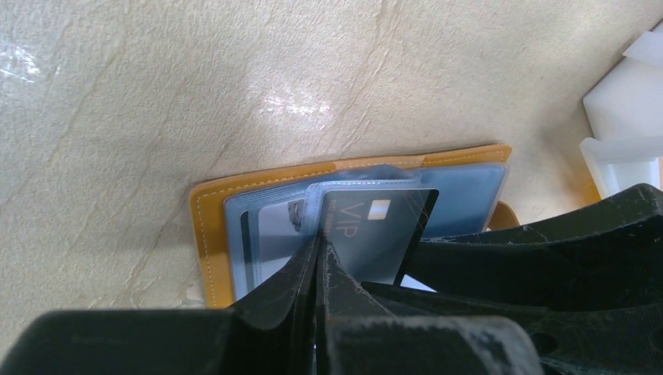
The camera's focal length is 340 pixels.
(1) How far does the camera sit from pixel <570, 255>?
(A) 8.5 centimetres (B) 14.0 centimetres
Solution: B
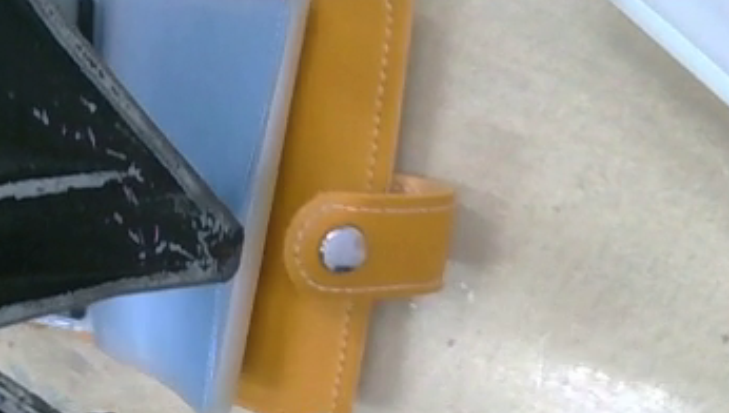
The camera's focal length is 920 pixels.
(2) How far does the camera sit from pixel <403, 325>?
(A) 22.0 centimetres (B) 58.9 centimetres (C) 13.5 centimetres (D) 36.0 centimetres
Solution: A
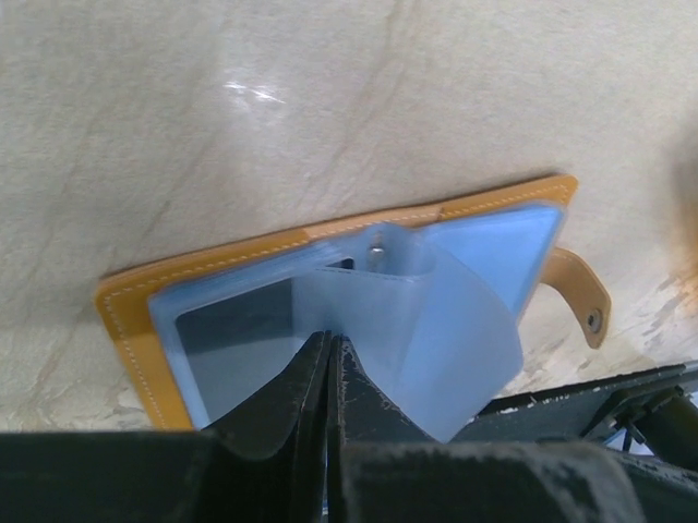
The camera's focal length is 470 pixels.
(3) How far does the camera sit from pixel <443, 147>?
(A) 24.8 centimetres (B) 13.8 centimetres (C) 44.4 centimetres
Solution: B
